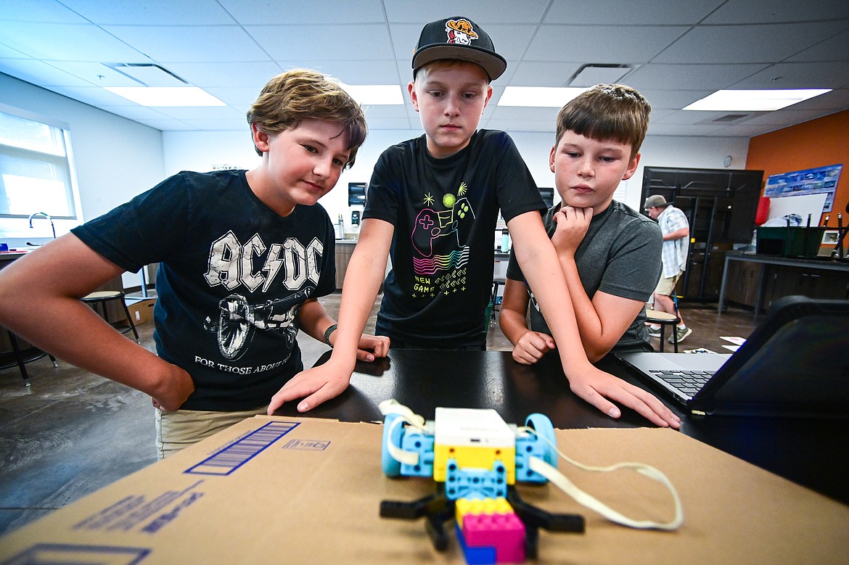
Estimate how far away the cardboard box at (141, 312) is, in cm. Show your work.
Opposite edges: (128, 308), (155, 301)
Physical size ≈ 30.8 cm
Size in the image = √((155 - 128)² + (308 - 301)²) = 28 px
Focal length ≈ 350 px
Depth = focal length · physical size / size in the image = 350 · 30.8 / 28 = 385.0 cm
